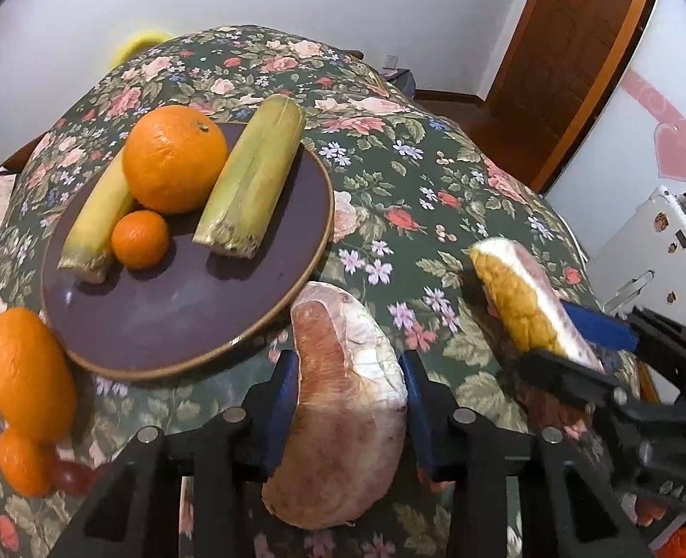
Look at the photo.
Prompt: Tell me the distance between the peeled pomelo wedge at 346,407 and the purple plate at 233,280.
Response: 3.4 inches

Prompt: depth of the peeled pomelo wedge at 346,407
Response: 3.7 inches

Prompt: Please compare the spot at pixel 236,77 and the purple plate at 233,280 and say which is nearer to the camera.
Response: the purple plate at 233,280

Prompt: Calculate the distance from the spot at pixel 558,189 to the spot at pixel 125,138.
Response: 56.3 inches

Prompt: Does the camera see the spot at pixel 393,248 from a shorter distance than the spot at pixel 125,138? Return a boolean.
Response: true

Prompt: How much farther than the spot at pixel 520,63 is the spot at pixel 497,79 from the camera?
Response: 9.4 inches

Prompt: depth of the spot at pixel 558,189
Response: 39.9 inches

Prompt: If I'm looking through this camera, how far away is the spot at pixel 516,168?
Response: 57.2 inches

